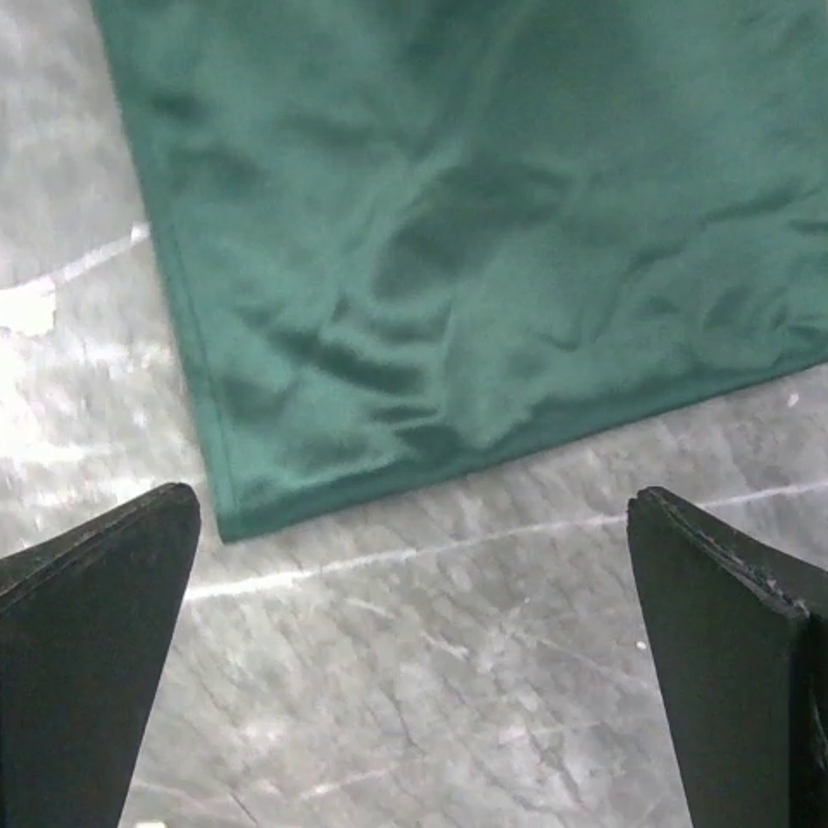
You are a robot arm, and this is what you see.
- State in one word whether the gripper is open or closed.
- Open
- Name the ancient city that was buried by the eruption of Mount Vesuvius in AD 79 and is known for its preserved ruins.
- Pompeii
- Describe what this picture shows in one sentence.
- A shiny green cloth with a hemmed edge lies on a grey, marble-like surface, with two dark gripper fingers at the lower left and right.
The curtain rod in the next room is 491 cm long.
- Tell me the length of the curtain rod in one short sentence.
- The curtain rod is 491 cm long.
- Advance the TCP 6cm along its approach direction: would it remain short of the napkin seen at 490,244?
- yep
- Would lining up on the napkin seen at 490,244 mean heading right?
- yep
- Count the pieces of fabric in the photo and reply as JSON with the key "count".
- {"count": 1}
